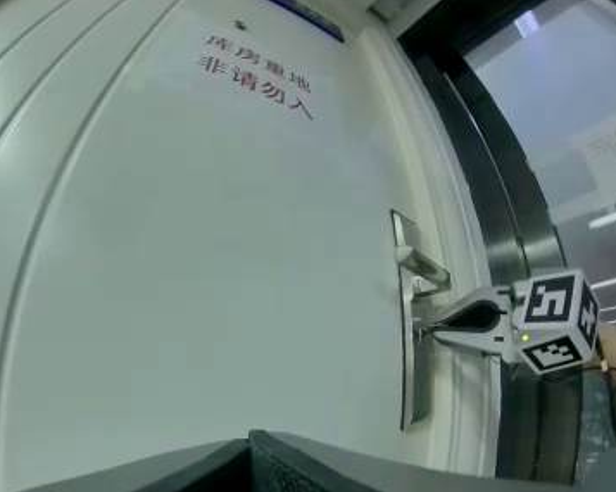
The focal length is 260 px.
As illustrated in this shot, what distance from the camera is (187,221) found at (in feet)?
0.719

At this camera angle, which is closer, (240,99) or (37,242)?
(37,242)

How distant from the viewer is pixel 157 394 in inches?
5.78

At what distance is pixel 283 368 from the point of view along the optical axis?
0.728 feet

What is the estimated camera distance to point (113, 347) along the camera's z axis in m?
0.141

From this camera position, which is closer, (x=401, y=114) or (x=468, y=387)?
(x=468, y=387)

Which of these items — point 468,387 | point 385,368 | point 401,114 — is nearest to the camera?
point 385,368

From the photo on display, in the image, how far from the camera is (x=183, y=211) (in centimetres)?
22.1

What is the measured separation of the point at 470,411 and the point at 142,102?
24.16 inches

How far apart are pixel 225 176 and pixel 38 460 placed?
29.8cm

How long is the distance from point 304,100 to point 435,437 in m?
0.566

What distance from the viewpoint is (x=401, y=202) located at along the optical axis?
1.596ft

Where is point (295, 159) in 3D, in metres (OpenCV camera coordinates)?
(-0.013, -0.113, 0.347)

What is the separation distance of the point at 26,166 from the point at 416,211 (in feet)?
1.879

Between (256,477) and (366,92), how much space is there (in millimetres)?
736

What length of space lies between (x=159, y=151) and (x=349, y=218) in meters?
0.247

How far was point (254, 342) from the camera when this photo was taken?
0.214 m

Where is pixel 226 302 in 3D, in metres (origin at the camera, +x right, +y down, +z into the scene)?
(-0.069, 0.048, 0.212)

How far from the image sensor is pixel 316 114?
43.0 centimetres

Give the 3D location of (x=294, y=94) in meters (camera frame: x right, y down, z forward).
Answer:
(-0.014, -0.248, 0.418)

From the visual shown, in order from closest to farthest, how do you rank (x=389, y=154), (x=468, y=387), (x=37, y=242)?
(x=37, y=242)
(x=468, y=387)
(x=389, y=154)

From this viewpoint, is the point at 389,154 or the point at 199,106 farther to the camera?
the point at 389,154

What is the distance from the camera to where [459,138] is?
0.844 metres
